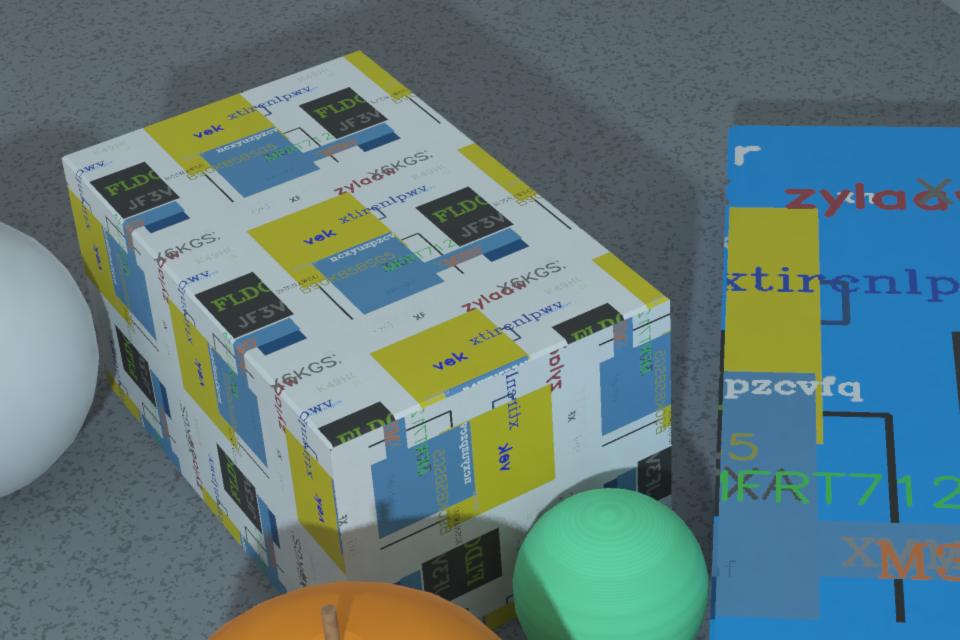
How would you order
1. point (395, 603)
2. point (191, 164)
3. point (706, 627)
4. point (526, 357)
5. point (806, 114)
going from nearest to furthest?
point (395, 603) → point (526, 357) → point (706, 627) → point (191, 164) → point (806, 114)

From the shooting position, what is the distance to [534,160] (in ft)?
2.000

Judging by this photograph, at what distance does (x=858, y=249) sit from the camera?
1.732 ft

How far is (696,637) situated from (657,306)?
7.2cm

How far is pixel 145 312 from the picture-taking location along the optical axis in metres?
0.485

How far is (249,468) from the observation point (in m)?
0.460

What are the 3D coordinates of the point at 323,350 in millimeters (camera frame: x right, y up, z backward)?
(-31, -6, -433)

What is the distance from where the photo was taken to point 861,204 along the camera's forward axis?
1.782 ft

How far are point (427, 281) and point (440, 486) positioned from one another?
0.045m

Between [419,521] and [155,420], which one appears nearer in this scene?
[419,521]

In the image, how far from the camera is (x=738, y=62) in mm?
646

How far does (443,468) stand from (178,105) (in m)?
0.249

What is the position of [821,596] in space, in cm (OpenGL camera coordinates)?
(6.8, -5.5, -43.4)

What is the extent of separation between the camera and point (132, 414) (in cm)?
52.9

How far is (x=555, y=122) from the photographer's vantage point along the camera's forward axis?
62.5 centimetres

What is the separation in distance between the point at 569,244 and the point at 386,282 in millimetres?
40

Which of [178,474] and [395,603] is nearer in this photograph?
[395,603]
